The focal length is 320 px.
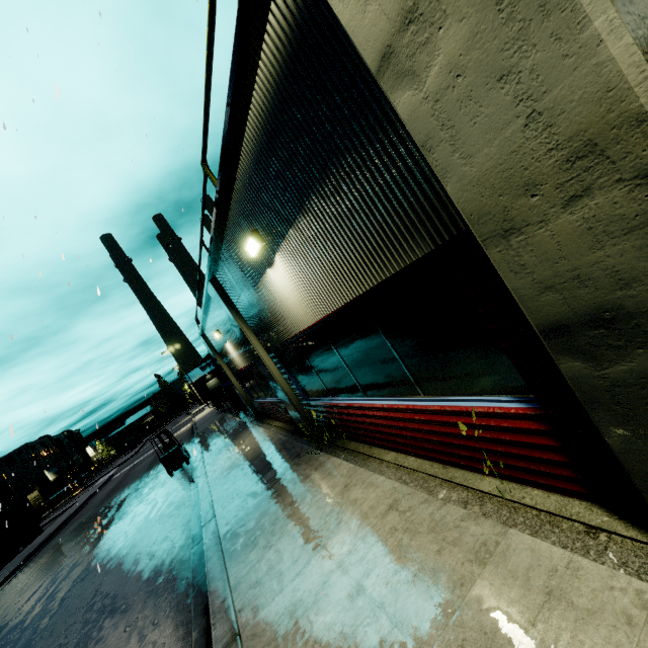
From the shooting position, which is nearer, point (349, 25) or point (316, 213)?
point (349, 25)

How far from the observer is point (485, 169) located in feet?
6.05

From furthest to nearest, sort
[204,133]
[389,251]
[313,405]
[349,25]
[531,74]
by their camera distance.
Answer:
[313,405]
[204,133]
[389,251]
[349,25]
[531,74]

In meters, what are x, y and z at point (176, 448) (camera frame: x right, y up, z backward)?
(-7.64, -6.43, -16.80)

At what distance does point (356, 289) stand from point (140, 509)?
52.1ft

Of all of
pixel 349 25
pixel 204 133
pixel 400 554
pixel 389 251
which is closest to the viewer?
pixel 349 25

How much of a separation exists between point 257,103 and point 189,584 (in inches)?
304

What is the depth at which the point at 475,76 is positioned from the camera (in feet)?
5.41

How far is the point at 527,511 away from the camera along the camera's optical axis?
3.13m

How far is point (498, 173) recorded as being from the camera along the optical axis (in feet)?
5.91

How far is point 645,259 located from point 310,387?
21.9 ft

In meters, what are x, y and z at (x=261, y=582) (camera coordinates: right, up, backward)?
(-0.83, -3.43, -4.30)

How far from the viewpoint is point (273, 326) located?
22.9 feet

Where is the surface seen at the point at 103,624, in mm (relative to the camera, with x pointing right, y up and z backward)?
(-4447, -6062, -6543)

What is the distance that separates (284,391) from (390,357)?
4.84 m

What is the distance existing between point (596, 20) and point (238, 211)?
472 centimetres

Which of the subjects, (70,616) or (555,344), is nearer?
(555,344)

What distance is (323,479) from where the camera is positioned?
590 centimetres

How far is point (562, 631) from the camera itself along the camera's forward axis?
2074mm

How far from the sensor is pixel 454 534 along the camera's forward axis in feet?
10.5

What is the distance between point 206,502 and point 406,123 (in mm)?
9669

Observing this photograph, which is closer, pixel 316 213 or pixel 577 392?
pixel 577 392

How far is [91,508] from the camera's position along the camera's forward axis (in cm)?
2495
